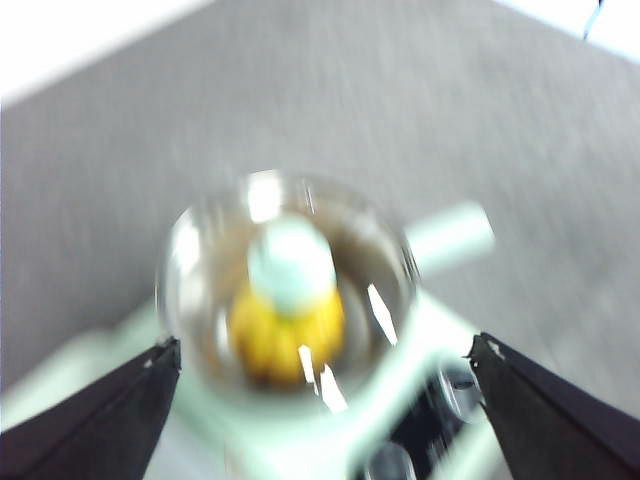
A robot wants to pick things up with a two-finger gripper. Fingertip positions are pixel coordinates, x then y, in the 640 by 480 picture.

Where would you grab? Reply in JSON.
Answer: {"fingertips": [[223, 293], [355, 269]]}

